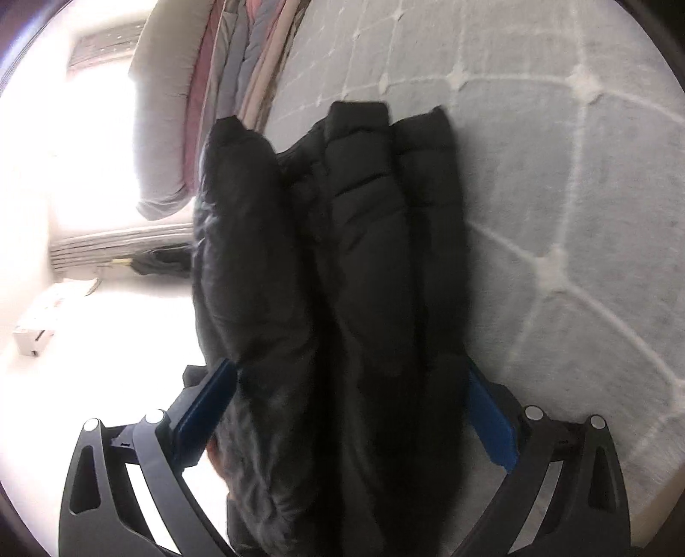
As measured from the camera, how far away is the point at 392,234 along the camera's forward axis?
89 millimetres

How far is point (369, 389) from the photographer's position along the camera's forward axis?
0.304ft

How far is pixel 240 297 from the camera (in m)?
0.112

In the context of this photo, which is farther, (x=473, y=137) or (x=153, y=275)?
(x=153, y=275)

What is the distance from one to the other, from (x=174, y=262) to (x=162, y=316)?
57.8 cm

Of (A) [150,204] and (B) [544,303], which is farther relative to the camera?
(A) [150,204]

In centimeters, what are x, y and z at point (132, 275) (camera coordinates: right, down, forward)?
(-198.9, -13.4, 194.0)

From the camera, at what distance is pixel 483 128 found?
0.073m

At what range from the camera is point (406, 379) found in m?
0.091

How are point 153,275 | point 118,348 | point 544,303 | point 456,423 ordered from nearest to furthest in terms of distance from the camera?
point 544,303, point 456,423, point 118,348, point 153,275

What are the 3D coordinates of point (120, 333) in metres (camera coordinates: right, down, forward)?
(-1.538, 0.309, 1.350)

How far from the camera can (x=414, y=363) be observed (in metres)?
0.091

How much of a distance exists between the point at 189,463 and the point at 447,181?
13.5 centimetres

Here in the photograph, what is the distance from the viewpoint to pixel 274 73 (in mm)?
448

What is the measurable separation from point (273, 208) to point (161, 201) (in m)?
0.809

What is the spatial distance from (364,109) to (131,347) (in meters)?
1.893

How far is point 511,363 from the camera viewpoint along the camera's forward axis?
0.236ft

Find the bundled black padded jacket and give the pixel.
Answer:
(343, 279)
